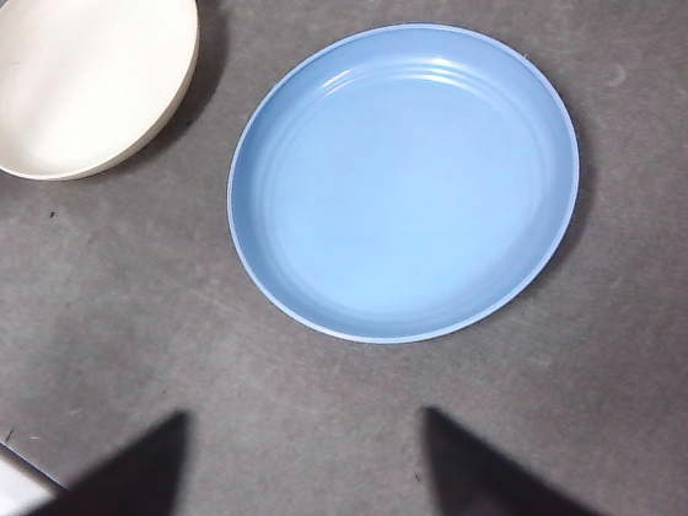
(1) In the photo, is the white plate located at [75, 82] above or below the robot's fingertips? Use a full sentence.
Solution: The white plate located at [75, 82] appears above the robot's fingertips in the photo.
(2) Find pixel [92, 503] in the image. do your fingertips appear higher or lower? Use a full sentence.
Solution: In the image, the fingertips appear higher than pixel [92, 503].
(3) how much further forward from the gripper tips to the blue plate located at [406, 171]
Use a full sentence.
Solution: Along where the gripper points, the separation between its tips and the blue plate located at [406, 171] is 23.9 centimeters.
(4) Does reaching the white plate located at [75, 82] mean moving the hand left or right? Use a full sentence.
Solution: In the photo, the white plate located at [75, 82] is found to the left of the gripper.
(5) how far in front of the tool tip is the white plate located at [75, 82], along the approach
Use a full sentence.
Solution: The forward distance from the fingertips along the gripper's pointing direction to the white plate located at [75, 82] is 34.4 centimeters.
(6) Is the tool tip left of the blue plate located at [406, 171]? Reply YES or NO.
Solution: YES
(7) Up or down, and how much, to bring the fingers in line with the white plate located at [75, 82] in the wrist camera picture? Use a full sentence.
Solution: In gripper coordinates, the vertical delta from the gripper's pointing axis to the white plate located at [75, 82] is 6.8 centimeters up.
